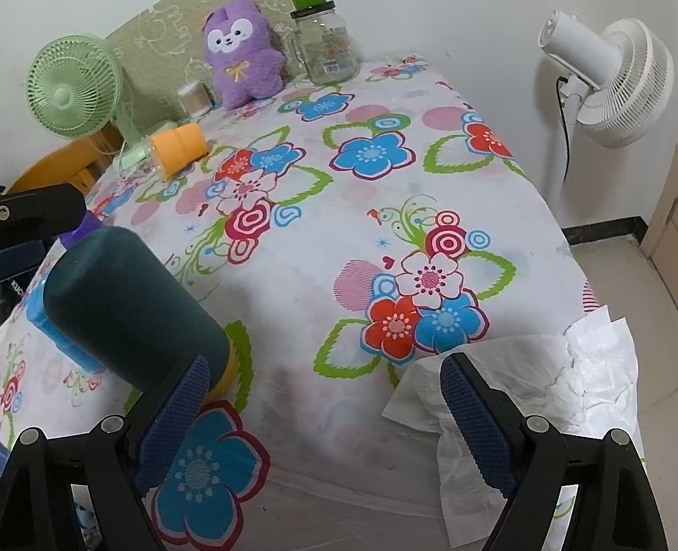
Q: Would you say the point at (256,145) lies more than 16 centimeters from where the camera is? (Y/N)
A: Y
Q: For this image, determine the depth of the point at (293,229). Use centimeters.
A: approx. 25.1 centimeters
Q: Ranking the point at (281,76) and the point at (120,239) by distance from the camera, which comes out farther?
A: the point at (281,76)
